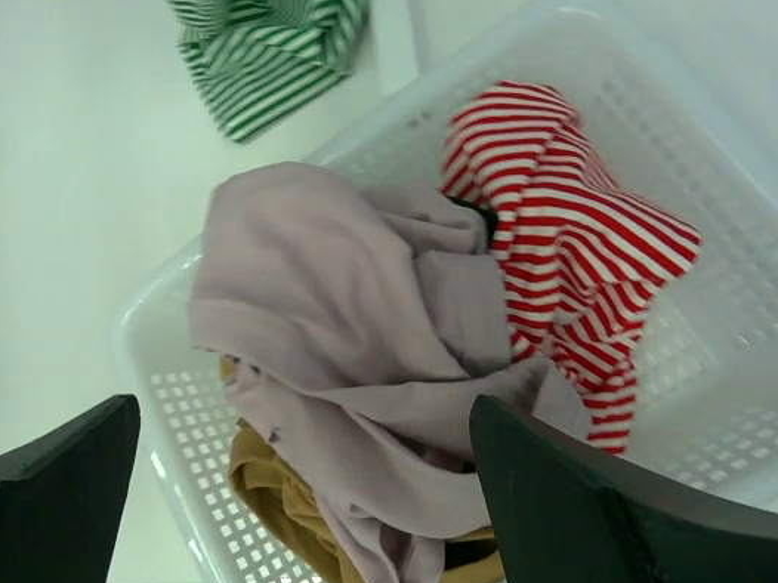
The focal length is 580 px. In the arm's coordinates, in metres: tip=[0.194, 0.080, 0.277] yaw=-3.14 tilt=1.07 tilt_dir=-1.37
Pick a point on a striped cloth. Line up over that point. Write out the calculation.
Striped cloth: at (586, 250)
Spot straight below the gripper: (401, 418)
Offset right in the picture ≈ 0.088 m
Offset up in the picture ≈ 0.081 m
Picture right, in the arm's axes = (cos(yaw), sin(yaw)) = (cos(-3.14), sin(-3.14)) = (-1.000, -0.002)
Picture up, in the arm's axes = (-sin(yaw), cos(yaw)) = (0.002, -1.000)
Move = offset right × picture right + offset up × picture up = 0.088 × (-1.000, -0.002) + 0.081 × (0.002, -1.000) = (-0.088, -0.081) m
Target = tip + move = (0.194, 0.080) + (-0.088, -0.081) = (0.106, -0.001) m
Length of the move = √((-0.088)² + (-0.081)²) = 0.120 m
Already lined up (within 0.02 m)? 0.120 ≥ 0.02, so no
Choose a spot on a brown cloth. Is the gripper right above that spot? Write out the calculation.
Brown cloth: at (266, 484)
Spot straight below the gripper: (401, 418)
Offset right in the picture ≈ -0.097 m
Offset up in the picture ≈ -0.038 m
Picture right, in the arm's axes = (cos(yaw), sin(yaw)) = (cos(-3.14), sin(-3.14)) = (-1.000, -0.002)
Picture up, in the arm's axes = (-sin(yaw), cos(yaw)) = (0.002, -1.000)
Move = offset right × picture right + offset up × picture up = -0.097 × (-1.000, -0.002) + (-0.038) × (0.002, -1.000) = (0.097, 0.038) m
Target = tip + move = (0.194, 0.080) + (0.097, 0.038) = (0.291, 0.118) m
Length of the move = √(0.097² + 0.038²) = 0.104 m
Lined up (within 0.02 m)? 0.104 ≥ 0.02, so no
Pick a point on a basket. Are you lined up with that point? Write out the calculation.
Basket: at (670, 144)
Spot straight below the gripper: (401, 418)
Offset right in the picture ≈ 0.135 m
Offset up in the picture ≈ 0.140 m
Picture right, in the arm's axes = (cos(yaw), sin(yaw)) = (cos(-3.14), sin(-3.14)) = (-1.000, -0.002)
Picture up, in the arm's axes = (-sin(yaw), cos(yaw)) = (0.002, -1.000)
Move = offset right × picture right + offset up × picture up = 0.135 × (-1.000, -0.002) + 0.140 × (0.002, -1.000) = (-0.135, -0.140) m
Target = tip + move = (0.194, 0.080) + (-0.135, -0.140) = (0.059, -0.060) m
Length of the move = √((-0.135)² + (-0.140)²) = 0.194 m
Lined up (within 0.02 m)? 0.194 ≥ 0.02, so no
